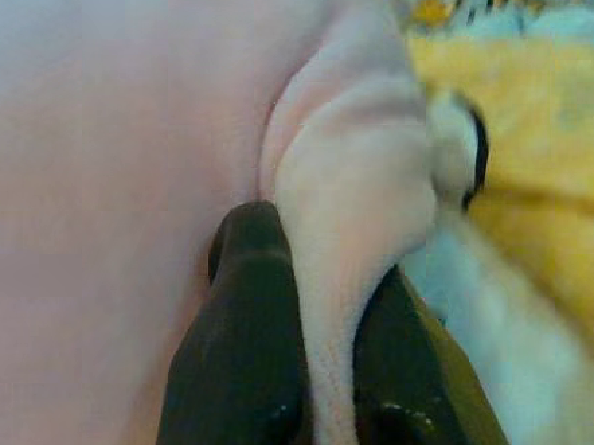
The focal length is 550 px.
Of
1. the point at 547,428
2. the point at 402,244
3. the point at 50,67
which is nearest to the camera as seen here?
the point at 402,244

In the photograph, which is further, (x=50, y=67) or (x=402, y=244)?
(x=50, y=67)

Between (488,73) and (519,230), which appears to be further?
(488,73)

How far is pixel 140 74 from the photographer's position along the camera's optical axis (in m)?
0.105

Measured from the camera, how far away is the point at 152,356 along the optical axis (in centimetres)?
8.4

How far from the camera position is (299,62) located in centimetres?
10.8

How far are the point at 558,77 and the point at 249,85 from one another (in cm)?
32.3

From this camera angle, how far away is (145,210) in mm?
96

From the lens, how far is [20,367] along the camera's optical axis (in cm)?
8.1

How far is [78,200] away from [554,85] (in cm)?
34.0

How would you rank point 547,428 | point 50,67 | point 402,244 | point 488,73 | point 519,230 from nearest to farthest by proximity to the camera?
point 402,244
point 50,67
point 547,428
point 519,230
point 488,73

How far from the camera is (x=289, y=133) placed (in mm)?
98

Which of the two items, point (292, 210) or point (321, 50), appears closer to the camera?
point (292, 210)

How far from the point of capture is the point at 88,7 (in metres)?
0.112

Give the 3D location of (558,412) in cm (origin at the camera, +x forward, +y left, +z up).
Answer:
(22.6, -10.1, -7.3)

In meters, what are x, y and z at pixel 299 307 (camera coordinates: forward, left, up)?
(0.066, 0.000, -0.010)

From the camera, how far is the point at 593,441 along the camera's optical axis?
19.7 cm

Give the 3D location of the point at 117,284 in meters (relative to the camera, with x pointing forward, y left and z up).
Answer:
(0.090, 0.030, -0.010)

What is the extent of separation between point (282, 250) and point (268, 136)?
3.2cm

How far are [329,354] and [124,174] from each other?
5.4 cm

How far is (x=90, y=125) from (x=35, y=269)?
0.093ft

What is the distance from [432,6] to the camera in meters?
0.629

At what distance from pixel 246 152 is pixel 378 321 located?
0.047 m
